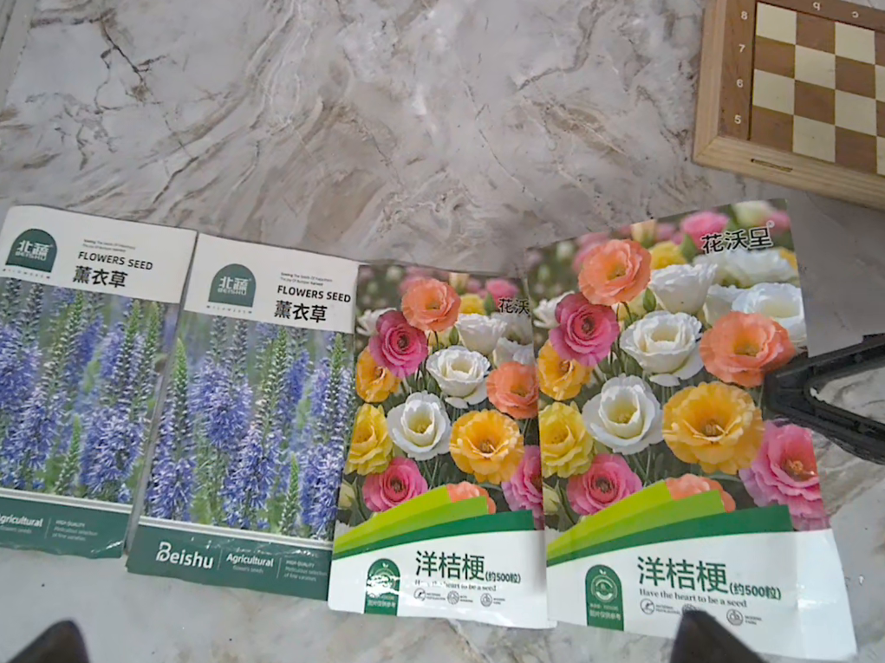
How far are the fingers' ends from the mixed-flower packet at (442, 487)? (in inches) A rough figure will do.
9 in.

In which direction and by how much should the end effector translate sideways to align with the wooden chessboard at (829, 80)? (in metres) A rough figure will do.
0.28 m to the right.

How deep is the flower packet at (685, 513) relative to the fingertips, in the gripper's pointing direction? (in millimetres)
117 mm.

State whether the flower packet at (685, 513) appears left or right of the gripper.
Right.

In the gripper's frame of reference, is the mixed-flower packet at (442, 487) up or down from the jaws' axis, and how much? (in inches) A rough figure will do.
5 in down.

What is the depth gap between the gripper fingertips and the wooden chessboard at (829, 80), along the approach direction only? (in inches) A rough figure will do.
13 in.

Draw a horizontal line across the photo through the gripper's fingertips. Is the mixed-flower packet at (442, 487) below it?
No.

